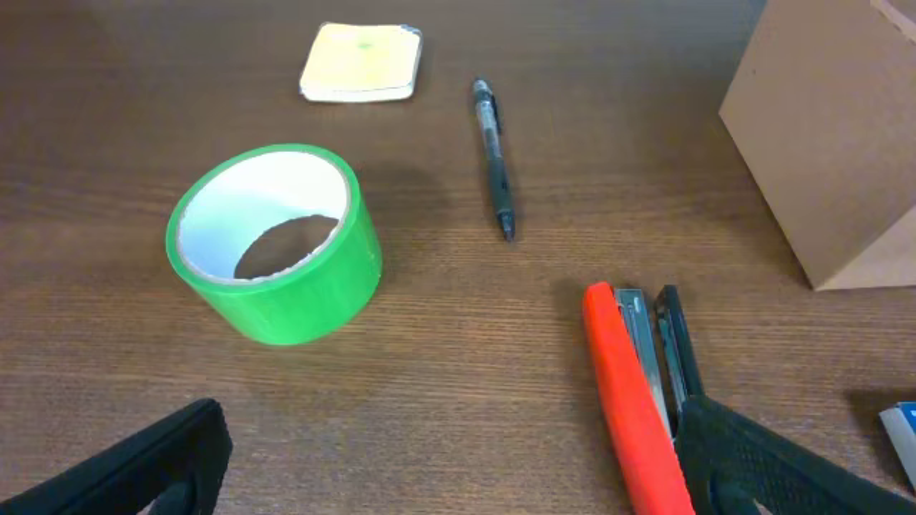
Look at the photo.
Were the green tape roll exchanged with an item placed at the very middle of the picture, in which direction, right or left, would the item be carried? left
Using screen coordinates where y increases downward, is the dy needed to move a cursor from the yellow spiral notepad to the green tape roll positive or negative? positive
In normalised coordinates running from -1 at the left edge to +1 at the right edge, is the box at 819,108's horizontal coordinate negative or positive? positive
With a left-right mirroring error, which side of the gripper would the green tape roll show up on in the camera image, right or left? right
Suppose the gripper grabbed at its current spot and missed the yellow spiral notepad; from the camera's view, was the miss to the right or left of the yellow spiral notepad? right
